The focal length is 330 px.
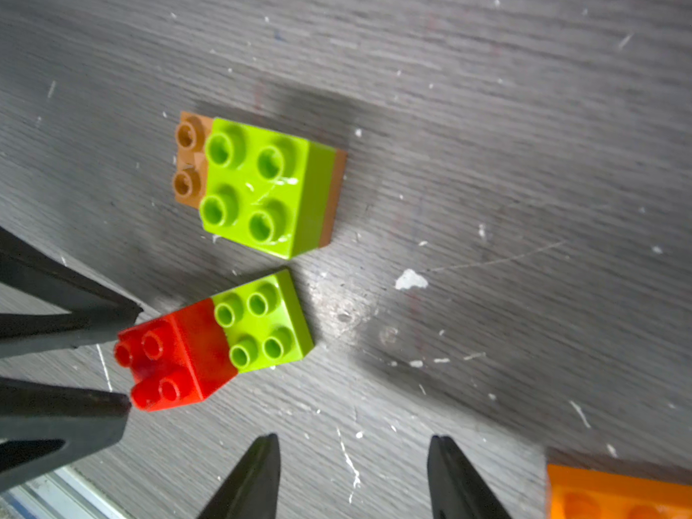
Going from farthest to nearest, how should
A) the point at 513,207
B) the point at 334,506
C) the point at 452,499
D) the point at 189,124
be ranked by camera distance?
the point at 334,506 > the point at 189,124 > the point at 513,207 > the point at 452,499

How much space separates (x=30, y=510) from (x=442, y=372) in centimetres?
30.4

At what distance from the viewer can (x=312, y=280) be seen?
0.417 feet

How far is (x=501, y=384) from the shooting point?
0.11 m

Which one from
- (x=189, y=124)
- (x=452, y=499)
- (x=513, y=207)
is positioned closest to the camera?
(x=452, y=499)

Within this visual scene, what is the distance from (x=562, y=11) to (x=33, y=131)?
0.23m

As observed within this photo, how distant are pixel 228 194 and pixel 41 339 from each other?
0.11 m

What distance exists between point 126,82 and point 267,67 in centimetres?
7.1

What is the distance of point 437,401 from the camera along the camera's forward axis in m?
0.12

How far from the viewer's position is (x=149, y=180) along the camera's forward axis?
151 mm

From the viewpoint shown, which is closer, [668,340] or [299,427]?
[668,340]

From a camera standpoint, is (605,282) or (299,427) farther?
(299,427)

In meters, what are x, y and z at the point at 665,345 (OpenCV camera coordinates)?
(0.088, 0.022, 0.086)

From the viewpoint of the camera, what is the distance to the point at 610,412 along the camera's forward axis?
9.4 cm

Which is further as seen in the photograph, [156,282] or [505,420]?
[156,282]

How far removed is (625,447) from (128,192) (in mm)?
209

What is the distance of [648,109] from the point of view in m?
0.08

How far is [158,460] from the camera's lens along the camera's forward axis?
18.5 centimetres

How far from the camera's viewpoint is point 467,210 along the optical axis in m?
0.10

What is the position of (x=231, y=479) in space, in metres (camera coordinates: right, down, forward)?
(-0.026, 0.046, 0.076)

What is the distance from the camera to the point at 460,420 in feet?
0.37

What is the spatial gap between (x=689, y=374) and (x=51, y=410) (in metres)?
0.17

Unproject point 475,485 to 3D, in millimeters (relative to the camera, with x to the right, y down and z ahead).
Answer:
(28, 46, 71)
